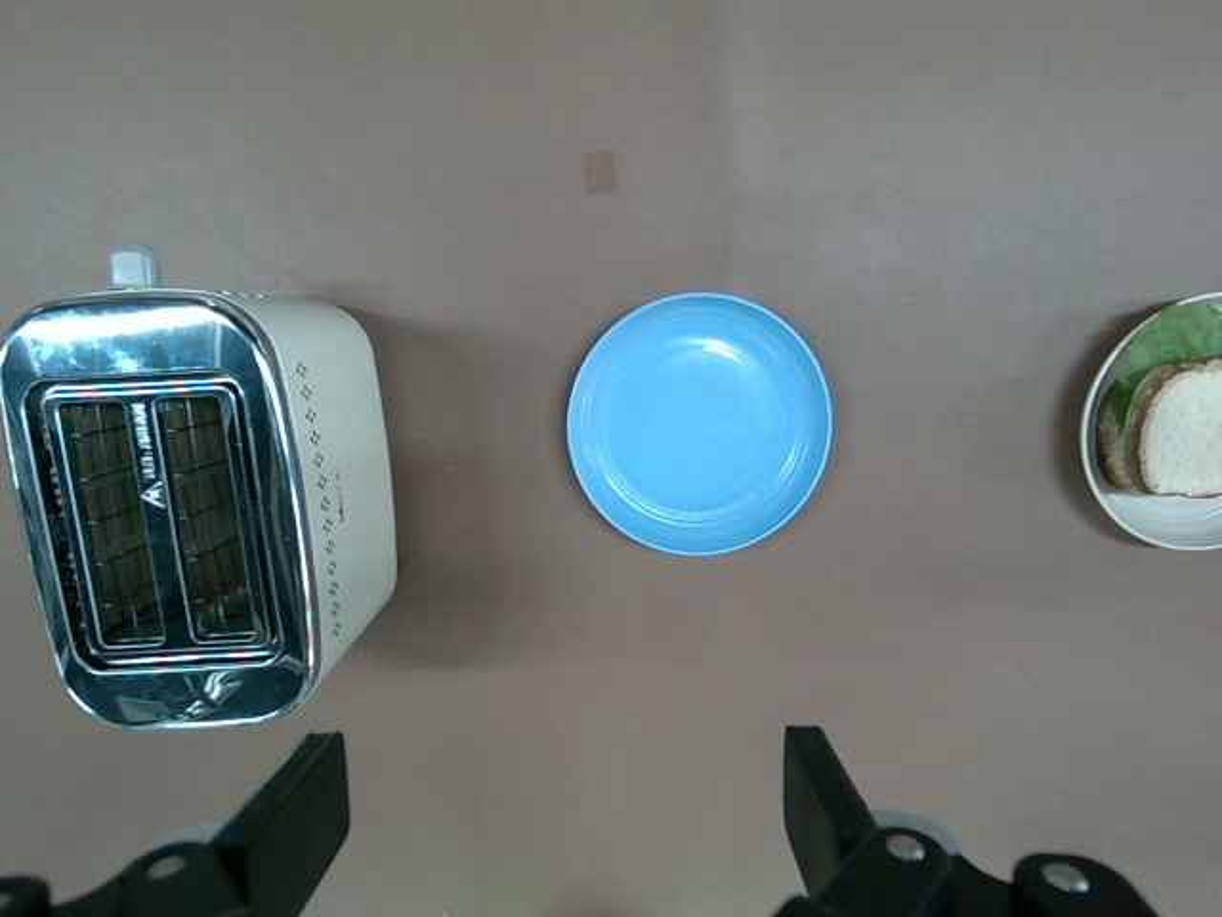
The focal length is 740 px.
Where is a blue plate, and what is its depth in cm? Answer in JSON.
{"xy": [701, 402], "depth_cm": 56.9}
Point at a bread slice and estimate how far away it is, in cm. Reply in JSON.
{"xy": [1165, 449], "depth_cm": 52.6}
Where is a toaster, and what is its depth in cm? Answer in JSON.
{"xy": [201, 459], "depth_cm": 41.6}
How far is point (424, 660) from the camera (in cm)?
61.4
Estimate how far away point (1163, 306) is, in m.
0.566
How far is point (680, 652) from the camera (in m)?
0.614
